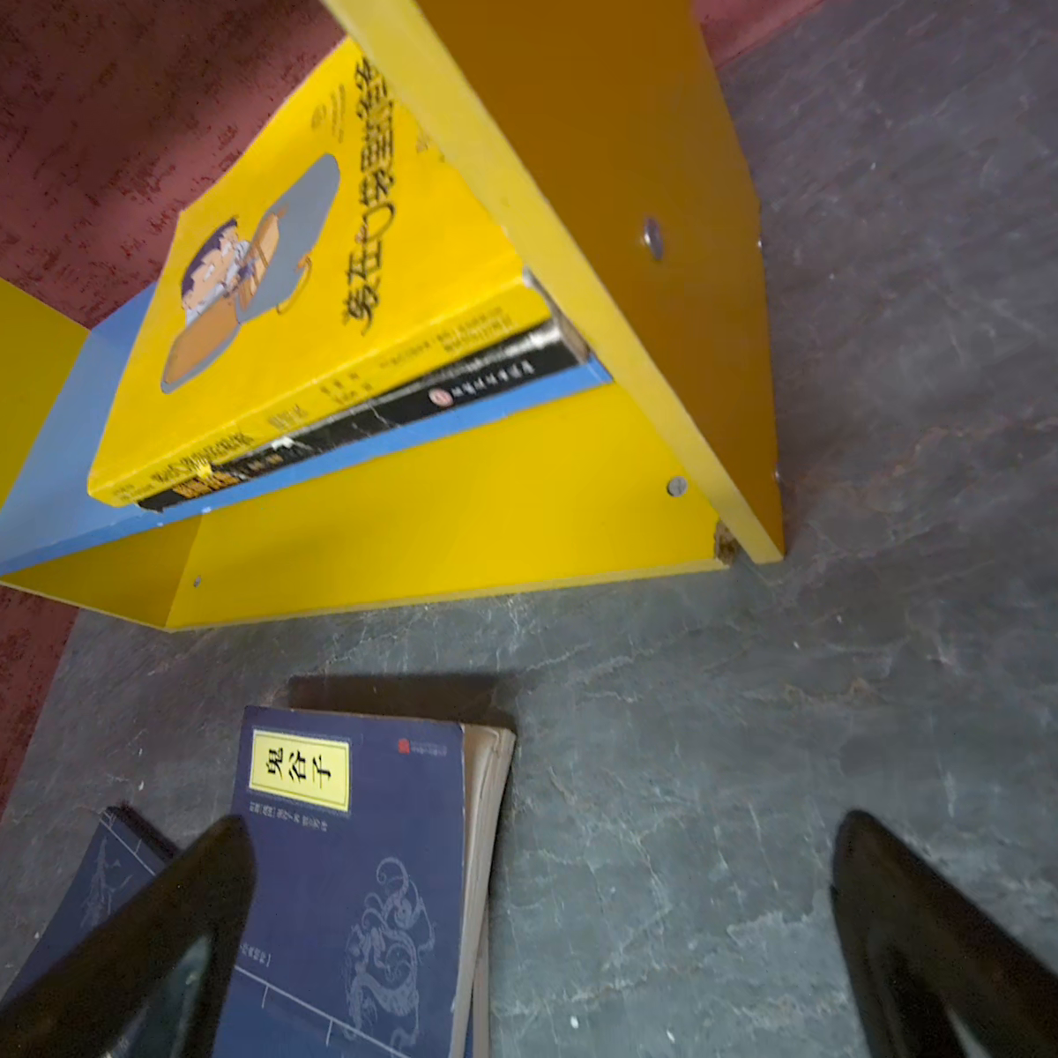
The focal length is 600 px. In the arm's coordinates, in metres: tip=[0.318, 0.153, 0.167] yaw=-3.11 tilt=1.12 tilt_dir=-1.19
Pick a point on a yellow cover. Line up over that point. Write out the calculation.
Yellow cover: at (346, 273)
Where the gripper would land: (792, 872)
Error right in the image ≈ -0.048 m
Error up in the image ≈ 0.140 m
Image right, in the arm's axes = (cos(yaw), sin(yaw)) = (cos(-3.11), sin(-3.11)) = (-1.000, -0.032)
Image up, in the arm's axes = (-sin(yaw), cos(yaw)) = (0.032, -1.000)
Move = error right × image right + error up × image up = -0.048 × (-1.000, -0.032) + 0.140 × (0.032, -1.000) = (0.052, -0.138) m
Goal = tip + move = (0.318, 0.153) + (0.052, -0.138) = (0.370, 0.015) m
Length of the move = √(0.052² + (-0.138)²) = 0.147 m
Lined up before the move (within 0.02 m)? 0.147 ≥ 0.02, so no
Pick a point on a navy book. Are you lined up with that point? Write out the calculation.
Navy book: at (352, 787)
Where the gripper would land: (792, 872)
Error right in the image ≈ -0.194 m
Error up in the image ≈ 0.038 m
Image right, in the arm's axes = (cos(yaw), sin(yaw)) = (cos(-3.11), sin(-3.11)) = (-1.000, -0.032)
Image up, in the arm's axes = (-sin(yaw), cos(yaw)) = (0.032, -1.000)
Move = error right × image right + error up × image up = -0.194 × (-1.000, -0.032) + 0.038 × (0.032, -1.000) = (0.195, -0.032) m
Goal = tip + move = (0.318, 0.153) + (0.195, -0.032) = (0.513, 0.121) m
Length of the move = √(0.195² + (-0.032)²) = 0.198 m
Lined up (within 0.02 m)? 0.198 ≥ 0.02, so no
